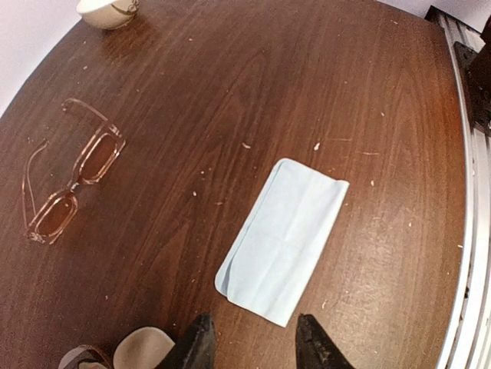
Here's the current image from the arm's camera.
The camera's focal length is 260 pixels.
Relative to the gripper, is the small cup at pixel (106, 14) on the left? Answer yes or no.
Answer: Yes.
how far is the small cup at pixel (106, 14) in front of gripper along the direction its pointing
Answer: Around 0.312 m forward.
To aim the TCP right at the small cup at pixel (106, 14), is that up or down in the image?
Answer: Up, toward the small cup at pixel (106, 14).
